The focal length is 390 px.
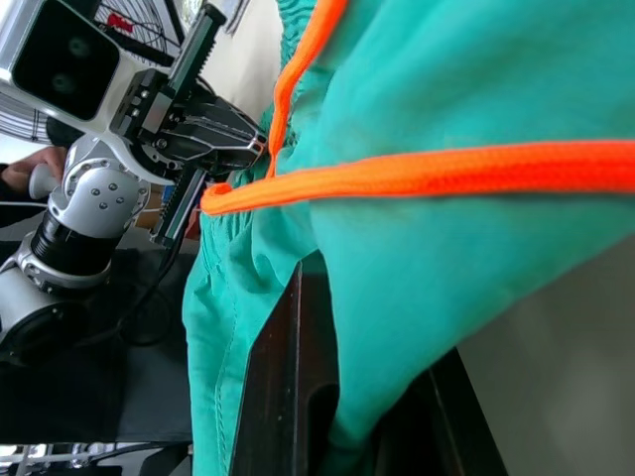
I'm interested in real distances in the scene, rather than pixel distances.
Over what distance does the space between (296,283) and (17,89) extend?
0.173m

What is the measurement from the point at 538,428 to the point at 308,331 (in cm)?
7.0

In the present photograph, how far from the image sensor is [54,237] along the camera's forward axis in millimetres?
289

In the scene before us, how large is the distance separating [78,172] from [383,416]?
27.7cm

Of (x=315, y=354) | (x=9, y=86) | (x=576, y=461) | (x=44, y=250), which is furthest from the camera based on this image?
(x=44, y=250)

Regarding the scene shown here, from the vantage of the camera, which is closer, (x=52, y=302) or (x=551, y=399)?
(x=551, y=399)

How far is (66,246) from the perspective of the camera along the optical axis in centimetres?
29.2

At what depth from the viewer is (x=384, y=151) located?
0.062 metres

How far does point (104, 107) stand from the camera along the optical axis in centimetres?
19.2

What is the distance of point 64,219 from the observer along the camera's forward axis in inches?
10.93

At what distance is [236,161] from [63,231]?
0.595ft

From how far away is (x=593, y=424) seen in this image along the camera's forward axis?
0.278 ft

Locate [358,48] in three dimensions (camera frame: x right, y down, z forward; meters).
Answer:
(0.008, -0.035, 0.073)

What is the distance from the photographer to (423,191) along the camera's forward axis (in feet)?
0.181

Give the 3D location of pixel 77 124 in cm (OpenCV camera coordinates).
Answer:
(-11.8, -5.4, 18.9)

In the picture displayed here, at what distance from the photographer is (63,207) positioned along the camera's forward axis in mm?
274

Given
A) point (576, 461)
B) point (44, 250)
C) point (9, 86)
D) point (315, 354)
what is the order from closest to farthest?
point (315, 354), point (576, 461), point (9, 86), point (44, 250)

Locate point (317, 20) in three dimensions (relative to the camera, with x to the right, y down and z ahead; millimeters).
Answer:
(0, -46, 83)

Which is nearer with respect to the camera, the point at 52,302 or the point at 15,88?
the point at 15,88

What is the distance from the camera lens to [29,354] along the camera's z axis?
300 millimetres

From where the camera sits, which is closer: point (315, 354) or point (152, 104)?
point (315, 354)

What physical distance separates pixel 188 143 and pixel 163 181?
36mm
